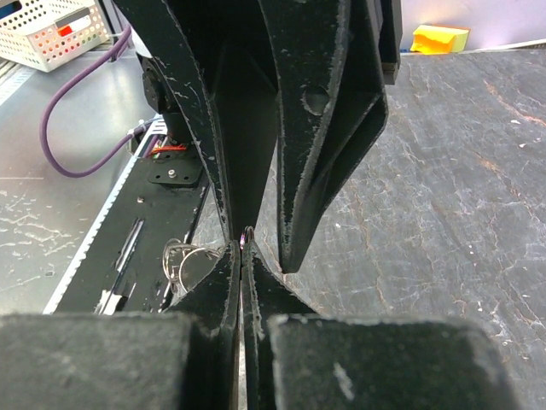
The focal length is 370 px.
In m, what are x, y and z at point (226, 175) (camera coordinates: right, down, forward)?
(-0.018, -0.011, 0.141)

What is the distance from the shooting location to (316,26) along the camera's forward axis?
8.8 cm

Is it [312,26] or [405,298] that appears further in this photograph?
[405,298]

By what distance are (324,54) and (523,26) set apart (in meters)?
0.74

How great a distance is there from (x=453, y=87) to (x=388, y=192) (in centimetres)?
24.0

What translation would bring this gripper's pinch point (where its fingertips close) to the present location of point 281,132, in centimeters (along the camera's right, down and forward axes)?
(1.6, -4.0, -3.1)

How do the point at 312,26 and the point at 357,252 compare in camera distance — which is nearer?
the point at 312,26

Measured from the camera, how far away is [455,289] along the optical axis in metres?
0.35

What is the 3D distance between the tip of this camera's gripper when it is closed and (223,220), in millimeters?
14

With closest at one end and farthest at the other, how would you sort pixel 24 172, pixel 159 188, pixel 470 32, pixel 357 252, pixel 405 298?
pixel 405 298 → pixel 357 252 → pixel 159 188 → pixel 24 172 → pixel 470 32

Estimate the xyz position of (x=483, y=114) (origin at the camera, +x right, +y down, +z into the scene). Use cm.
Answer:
(28.0, -12.1, 51.3)

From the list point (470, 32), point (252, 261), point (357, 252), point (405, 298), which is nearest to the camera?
point (252, 261)

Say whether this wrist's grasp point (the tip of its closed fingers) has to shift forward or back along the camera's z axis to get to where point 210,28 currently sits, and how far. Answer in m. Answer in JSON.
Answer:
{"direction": "back", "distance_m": 0.034}

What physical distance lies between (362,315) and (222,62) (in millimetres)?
282

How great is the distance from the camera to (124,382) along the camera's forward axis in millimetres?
29

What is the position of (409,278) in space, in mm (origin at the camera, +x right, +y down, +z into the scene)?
(130, 71, 363)

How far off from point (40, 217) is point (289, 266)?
430mm

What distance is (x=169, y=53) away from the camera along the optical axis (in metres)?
0.11

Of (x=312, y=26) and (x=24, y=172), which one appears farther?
(x=24, y=172)

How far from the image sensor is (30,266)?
40.3 cm

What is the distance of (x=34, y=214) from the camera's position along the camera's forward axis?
458 millimetres

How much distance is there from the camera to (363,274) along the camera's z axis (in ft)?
1.21

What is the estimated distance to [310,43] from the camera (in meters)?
0.09

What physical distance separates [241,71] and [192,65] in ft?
0.08

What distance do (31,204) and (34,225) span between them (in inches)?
1.66

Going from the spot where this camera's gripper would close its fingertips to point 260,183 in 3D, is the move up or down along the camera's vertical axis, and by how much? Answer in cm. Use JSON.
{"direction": "up", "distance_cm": 2.7}

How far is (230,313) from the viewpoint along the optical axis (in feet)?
0.26
